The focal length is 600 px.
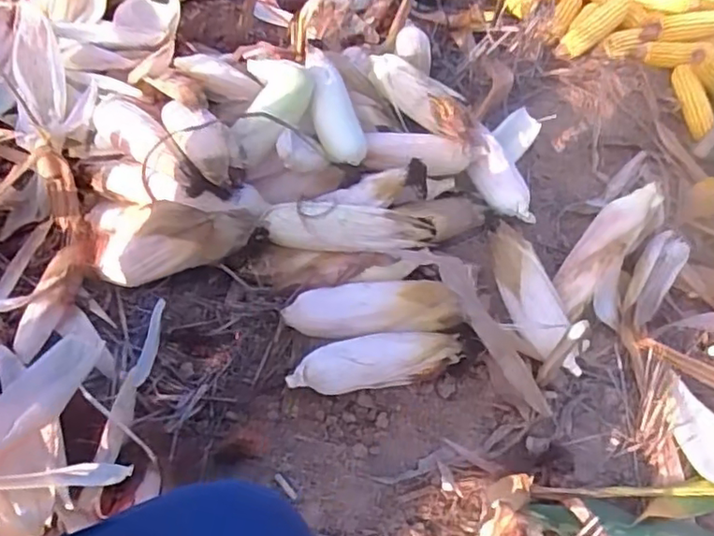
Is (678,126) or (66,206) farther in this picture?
(678,126)

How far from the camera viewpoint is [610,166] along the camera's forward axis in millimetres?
1176

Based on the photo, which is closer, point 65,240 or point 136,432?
point 136,432

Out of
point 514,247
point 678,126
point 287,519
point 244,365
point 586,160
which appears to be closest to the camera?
point 287,519

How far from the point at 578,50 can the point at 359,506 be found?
1113 millimetres

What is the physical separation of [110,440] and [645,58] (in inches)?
52.53

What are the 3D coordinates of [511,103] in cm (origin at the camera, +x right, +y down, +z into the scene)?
(32.1, -34.1, 125.3)

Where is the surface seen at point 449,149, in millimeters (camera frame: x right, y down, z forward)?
(146, -186, 949)

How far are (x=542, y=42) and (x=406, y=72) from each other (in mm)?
457

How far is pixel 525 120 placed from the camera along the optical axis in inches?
42.47

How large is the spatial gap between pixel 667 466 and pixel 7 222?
1.027m

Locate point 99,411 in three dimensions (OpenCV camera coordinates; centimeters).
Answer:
(-29.6, 16.5, 69.2)

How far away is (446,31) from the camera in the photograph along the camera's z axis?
1.408 meters

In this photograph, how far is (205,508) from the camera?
319mm

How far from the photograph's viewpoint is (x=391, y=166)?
0.931 metres

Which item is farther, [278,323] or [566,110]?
[566,110]

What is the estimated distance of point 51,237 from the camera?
0.887 m

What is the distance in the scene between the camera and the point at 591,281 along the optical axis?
0.897 meters

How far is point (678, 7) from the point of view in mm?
1405

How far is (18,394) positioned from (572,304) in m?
0.766

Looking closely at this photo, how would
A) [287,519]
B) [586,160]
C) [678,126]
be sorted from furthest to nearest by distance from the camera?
[678,126] > [586,160] > [287,519]

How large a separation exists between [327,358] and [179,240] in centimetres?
25.1

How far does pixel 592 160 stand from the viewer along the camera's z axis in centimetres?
115.2
